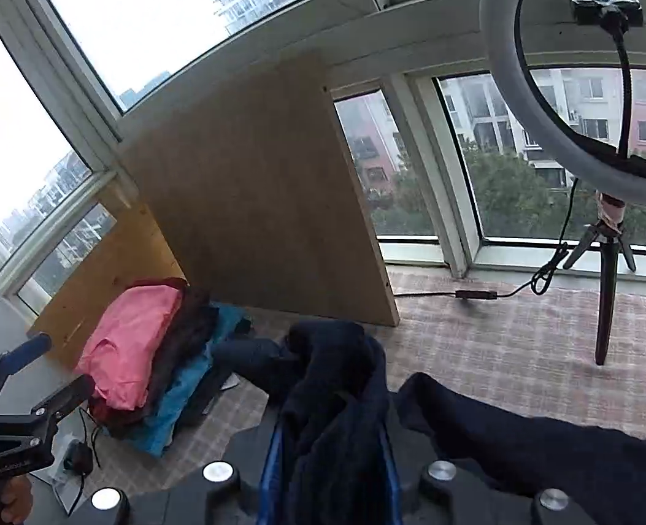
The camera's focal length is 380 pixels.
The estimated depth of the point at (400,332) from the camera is 51.4 centimeters.
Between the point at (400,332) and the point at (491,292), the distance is 14.1 centimeters.
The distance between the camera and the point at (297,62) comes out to 39.4 centimeters.
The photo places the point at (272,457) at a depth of 7.8 centimeters.
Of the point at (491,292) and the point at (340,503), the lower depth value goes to the point at (340,503).
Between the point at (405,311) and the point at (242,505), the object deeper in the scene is the point at (405,311).
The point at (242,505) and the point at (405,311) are 49.0 centimeters apart.
